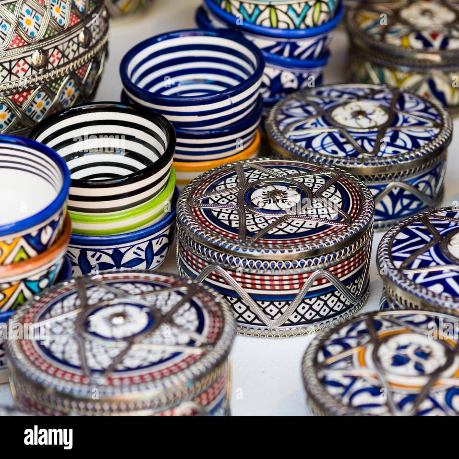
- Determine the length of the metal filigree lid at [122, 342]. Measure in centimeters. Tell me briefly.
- Roughly 11.4 cm at its longest.
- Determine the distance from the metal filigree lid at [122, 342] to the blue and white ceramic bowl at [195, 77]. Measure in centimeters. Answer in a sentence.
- They're about 30.0 cm apart.
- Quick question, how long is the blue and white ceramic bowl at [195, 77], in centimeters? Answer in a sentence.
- It measures roughly 9.5 cm.
